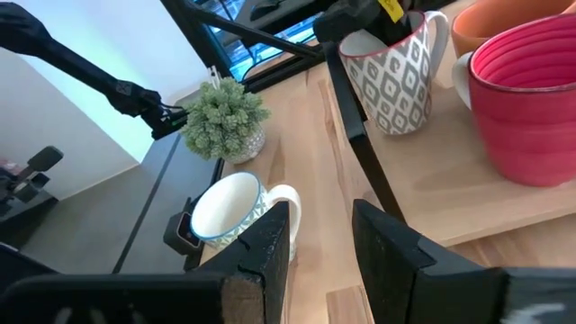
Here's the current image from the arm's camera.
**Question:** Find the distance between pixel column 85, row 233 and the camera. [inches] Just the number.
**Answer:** 99.5

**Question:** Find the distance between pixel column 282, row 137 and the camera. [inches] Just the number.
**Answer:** 21.4

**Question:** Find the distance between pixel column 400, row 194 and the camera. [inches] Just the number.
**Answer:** 11.4

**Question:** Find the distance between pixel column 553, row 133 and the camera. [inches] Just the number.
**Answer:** 7.5

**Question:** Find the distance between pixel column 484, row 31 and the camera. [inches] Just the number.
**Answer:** 11.6

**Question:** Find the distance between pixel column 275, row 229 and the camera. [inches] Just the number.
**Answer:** 3.1

